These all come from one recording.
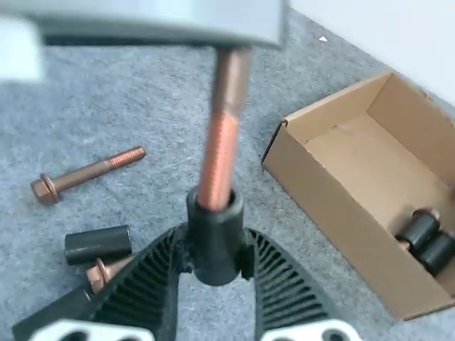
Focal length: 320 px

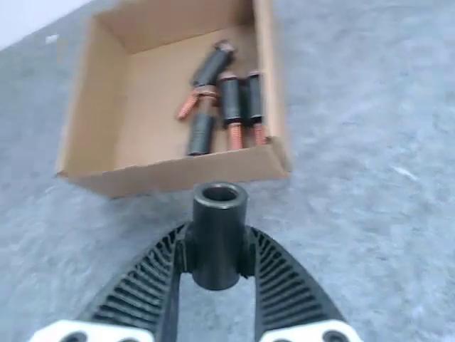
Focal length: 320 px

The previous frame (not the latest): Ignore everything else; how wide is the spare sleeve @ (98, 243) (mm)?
16 millimetres.

